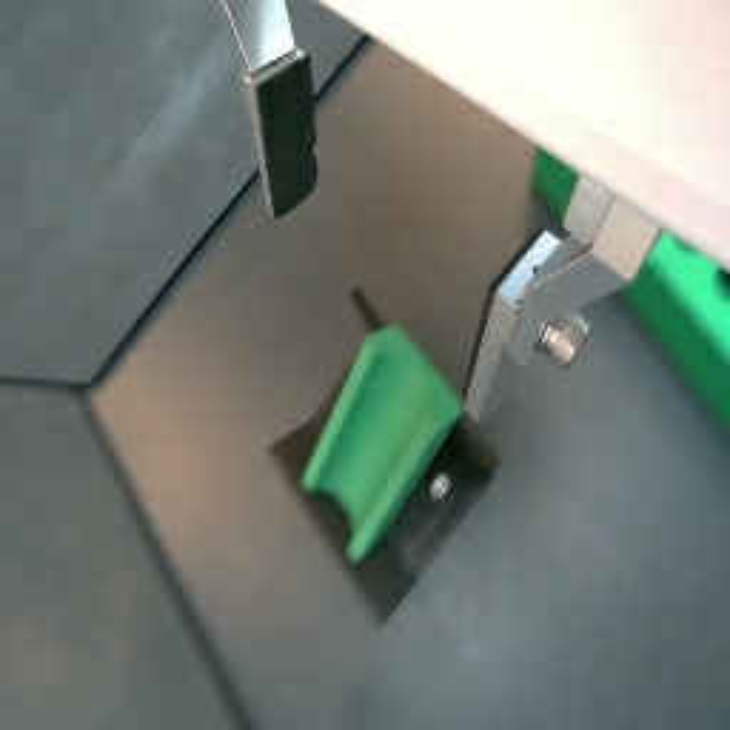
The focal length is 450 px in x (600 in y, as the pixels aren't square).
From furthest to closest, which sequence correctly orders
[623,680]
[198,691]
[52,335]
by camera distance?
[52,335]
[198,691]
[623,680]

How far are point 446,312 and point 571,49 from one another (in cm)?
28.2

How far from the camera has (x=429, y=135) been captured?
381 millimetres

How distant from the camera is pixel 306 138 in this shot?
15.3 centimetres

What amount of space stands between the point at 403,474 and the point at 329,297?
0.156 m

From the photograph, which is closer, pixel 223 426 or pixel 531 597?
pixel 531 597

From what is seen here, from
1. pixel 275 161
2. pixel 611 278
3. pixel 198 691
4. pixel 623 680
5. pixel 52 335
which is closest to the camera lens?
pixel 611 278

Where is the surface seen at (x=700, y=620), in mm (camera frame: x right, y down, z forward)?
(212, 119, 273)

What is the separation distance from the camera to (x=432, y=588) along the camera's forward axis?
314 mm

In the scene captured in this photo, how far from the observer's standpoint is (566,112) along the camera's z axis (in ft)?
0.226

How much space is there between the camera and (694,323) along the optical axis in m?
0.265

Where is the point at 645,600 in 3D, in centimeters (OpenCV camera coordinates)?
(18.5, 11.3, 28.2)

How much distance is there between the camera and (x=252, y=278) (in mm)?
396

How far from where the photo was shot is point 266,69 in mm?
138

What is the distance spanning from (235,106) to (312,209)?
9.6 centimetres

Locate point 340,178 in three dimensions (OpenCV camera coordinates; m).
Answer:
(-0.014, -0.124, 0.394)

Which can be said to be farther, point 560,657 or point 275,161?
point 560,657

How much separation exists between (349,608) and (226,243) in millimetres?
260

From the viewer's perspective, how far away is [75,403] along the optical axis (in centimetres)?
40.7

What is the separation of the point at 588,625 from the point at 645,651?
0.033m

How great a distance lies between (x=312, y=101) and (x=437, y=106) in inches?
10.66

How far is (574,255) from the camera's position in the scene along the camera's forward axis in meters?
0.101

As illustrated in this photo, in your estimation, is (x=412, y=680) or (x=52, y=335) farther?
(x=52, y=335)
